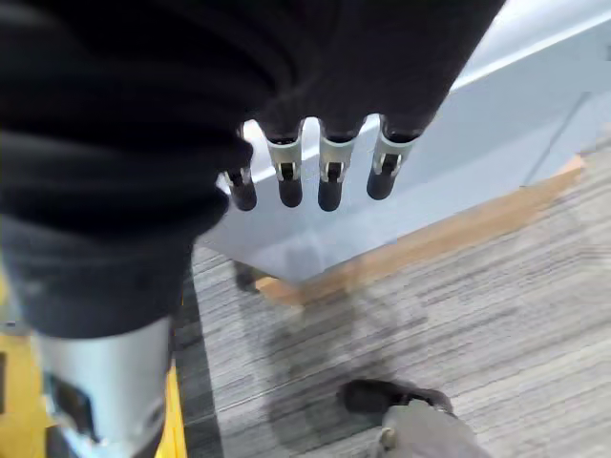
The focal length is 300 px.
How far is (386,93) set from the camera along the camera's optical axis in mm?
82

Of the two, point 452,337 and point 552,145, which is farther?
point 452,337

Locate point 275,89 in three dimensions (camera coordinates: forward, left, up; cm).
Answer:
(6.7, 0.4, 3.5)

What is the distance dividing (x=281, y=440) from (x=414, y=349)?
284 mm

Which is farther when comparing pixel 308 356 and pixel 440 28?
pixel 308 356

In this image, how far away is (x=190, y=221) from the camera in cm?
6.5

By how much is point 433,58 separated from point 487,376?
1.856 feet

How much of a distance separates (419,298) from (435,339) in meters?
0.072

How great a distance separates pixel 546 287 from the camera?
0.507 meters

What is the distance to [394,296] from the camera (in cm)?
55.5

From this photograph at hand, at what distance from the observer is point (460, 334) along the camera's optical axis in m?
0.513

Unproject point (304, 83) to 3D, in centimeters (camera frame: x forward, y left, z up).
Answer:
(7.5, -0.3, 4.0)

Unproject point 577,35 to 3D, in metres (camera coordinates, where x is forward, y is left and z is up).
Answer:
(0.165, -0.160, 0.118)

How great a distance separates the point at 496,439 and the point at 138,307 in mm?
599

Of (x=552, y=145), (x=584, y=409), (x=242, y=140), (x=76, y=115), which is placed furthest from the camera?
(x=584, y=409)

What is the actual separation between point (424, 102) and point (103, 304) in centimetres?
9.7

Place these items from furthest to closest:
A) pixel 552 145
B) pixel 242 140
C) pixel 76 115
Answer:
1. pixel 552 145
2. pixel 242 140
3. pixel 76 115

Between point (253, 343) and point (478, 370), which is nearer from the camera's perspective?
point (478, 370)

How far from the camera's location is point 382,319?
0.549m

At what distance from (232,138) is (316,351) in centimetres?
54.9

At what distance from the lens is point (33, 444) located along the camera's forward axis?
0.419 m

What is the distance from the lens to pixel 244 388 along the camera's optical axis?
0.578m

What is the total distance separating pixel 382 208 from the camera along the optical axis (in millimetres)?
317
